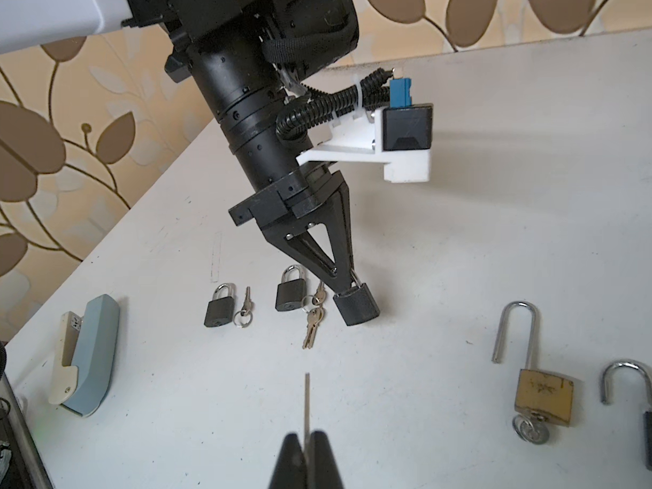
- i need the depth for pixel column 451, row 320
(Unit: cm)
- Around 30.5 cm.
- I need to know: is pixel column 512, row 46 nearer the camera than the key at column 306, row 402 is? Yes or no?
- no
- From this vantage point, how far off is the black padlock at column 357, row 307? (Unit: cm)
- Roughly 30.5 cm from the viewpoint.
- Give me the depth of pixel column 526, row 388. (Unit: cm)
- Close to 24.5 cm.
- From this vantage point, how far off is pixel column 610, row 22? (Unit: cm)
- Its depth is about 45.9 cm.
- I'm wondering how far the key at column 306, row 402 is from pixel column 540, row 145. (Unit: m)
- approx 0.329 m
